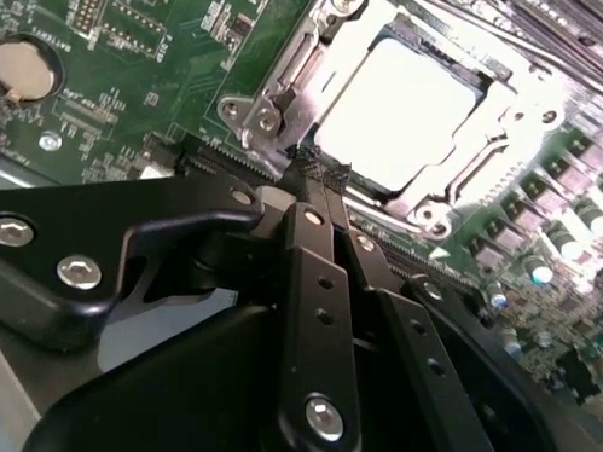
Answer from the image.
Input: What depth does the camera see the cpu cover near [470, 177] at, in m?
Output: Roughly 0.177 m.
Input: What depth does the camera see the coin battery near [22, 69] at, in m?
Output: Roughly 0.152 m.
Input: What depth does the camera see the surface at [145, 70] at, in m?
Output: Roughly 0.159 m.
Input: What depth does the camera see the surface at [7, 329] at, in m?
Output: Roughly 0.068 m.
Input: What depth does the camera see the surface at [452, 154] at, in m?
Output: Roughly 0.170 m.
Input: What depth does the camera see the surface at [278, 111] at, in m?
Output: Roughly 0.161 m.
